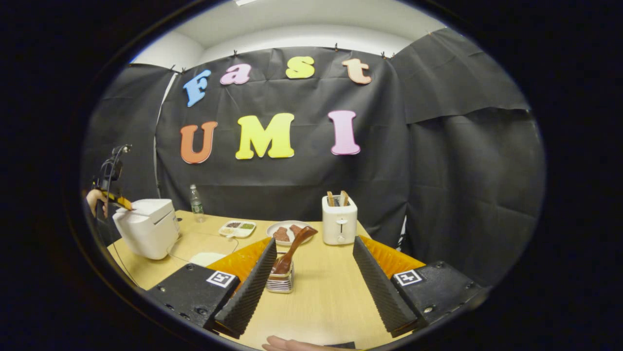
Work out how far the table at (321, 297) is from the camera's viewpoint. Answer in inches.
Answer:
10.7 inches or so.
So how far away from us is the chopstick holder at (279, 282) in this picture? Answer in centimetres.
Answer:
I'd estimate 28.7 centimetres.
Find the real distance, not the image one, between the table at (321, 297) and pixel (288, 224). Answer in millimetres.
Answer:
It comes to 445 millimetres.
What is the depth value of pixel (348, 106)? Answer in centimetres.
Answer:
Looks like 84.0 centimetres.
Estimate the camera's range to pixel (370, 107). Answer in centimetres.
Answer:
Estimated at 83.1 centimetres.
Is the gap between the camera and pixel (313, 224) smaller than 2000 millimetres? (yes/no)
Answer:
Yes
